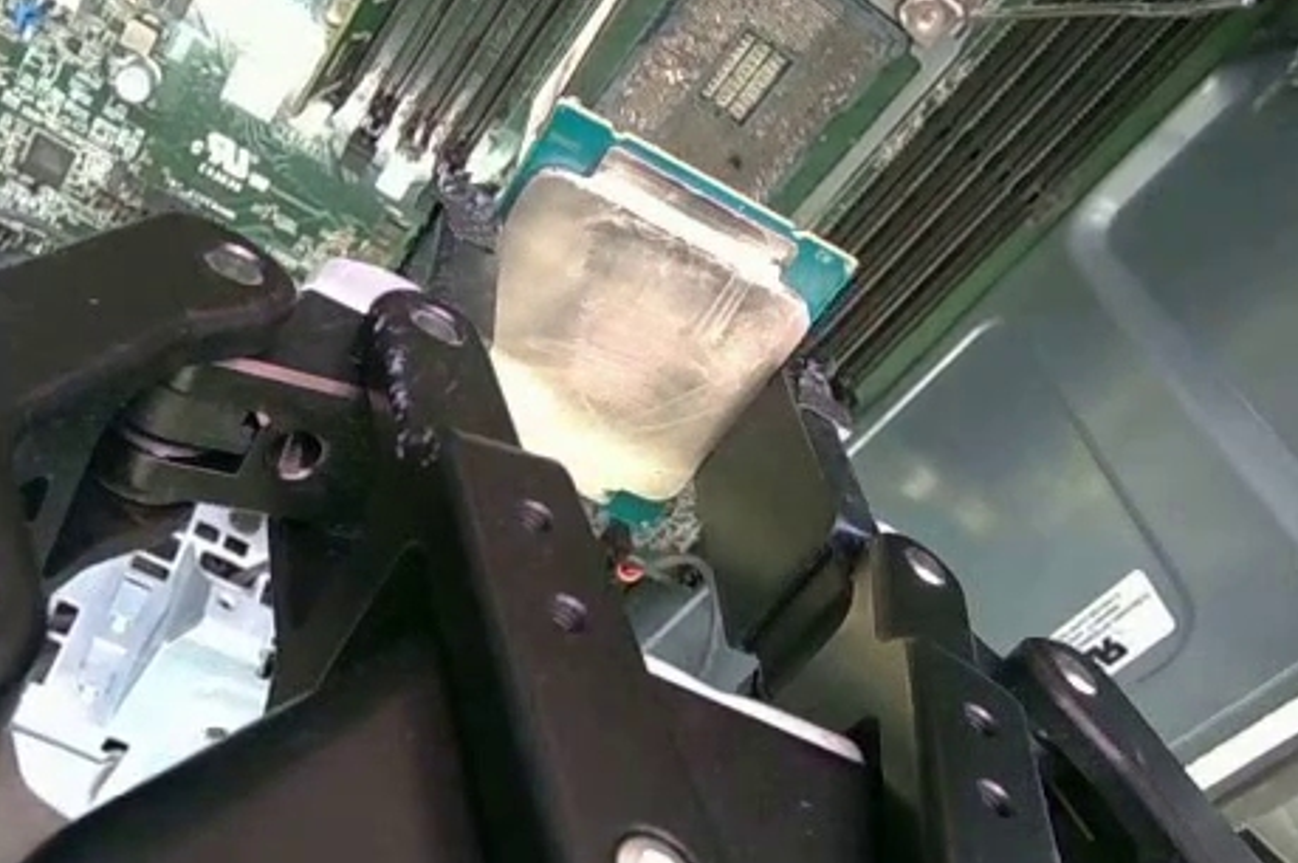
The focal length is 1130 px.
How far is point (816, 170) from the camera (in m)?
0.28
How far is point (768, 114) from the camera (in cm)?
26.7
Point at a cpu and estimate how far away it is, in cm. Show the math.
Pixel: (639, 314)
Edges: (497, 249), (751, 396)
Apparent span = √((751 − 497)² + (396 − 249)²) = 293 px
Real span ≈ 4.0 cm
Distance = focal length × real span / apparent span = 1130 × 4.0 / 293 = 15.4 cm
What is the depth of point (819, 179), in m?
0.28
